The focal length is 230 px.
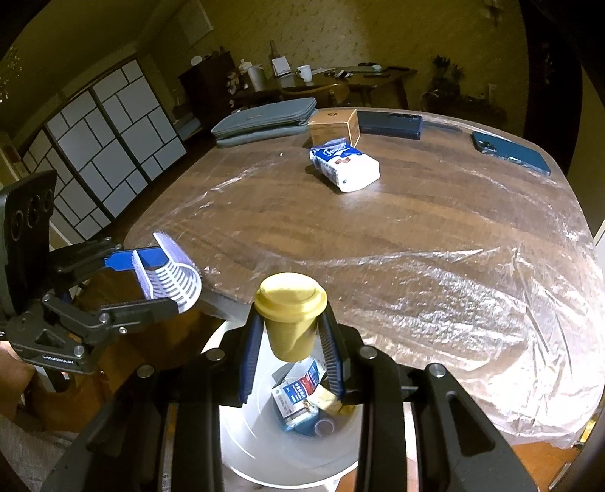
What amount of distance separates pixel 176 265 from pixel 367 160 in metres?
0.223

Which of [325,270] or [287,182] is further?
[287,182]

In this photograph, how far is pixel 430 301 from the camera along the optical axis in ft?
0.497

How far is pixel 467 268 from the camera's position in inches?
6.12

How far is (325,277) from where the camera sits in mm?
192

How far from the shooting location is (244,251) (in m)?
0.237

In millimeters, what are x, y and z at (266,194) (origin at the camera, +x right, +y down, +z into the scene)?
(-33, -77, 289)

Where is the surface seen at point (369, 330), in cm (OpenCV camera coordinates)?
(5.5, 5.4, 15.4)

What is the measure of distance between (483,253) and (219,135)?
49.4 centimetres

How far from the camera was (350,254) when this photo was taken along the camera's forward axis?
199 mm

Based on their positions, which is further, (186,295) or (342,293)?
(342,293)

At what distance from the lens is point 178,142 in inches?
107.52

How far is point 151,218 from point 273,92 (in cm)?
146.9

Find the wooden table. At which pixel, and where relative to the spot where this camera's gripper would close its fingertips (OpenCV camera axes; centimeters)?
(303,227), offset (1.0, -6.4, 10.6)

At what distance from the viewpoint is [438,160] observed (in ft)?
0.811

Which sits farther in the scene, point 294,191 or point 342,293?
point 294,191

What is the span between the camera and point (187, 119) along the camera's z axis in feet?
9.435

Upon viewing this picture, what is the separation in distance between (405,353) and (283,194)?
221mm
